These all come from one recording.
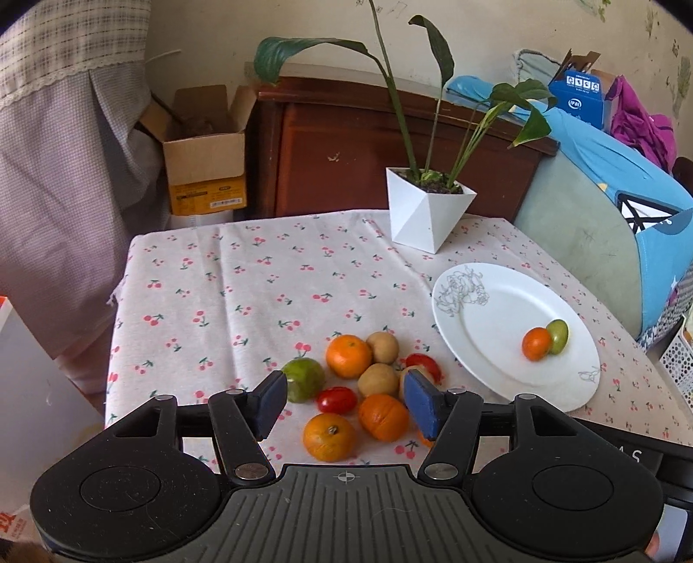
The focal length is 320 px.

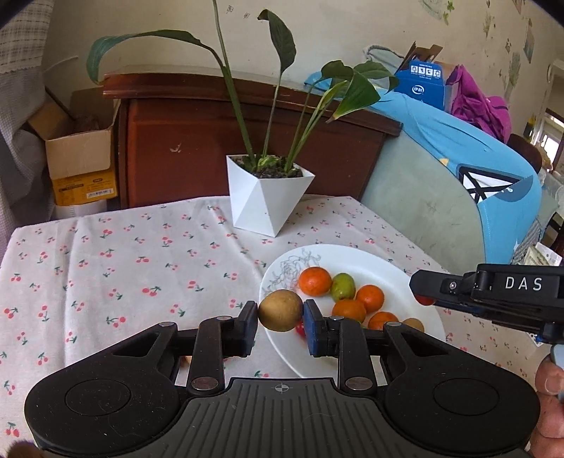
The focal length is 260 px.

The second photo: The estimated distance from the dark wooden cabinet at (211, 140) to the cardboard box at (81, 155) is 23 centimeters.
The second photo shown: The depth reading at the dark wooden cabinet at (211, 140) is 31 centimeters.
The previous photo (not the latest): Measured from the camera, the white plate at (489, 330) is 29 centimeters away.
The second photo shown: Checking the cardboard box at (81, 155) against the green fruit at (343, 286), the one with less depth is the green fruit.
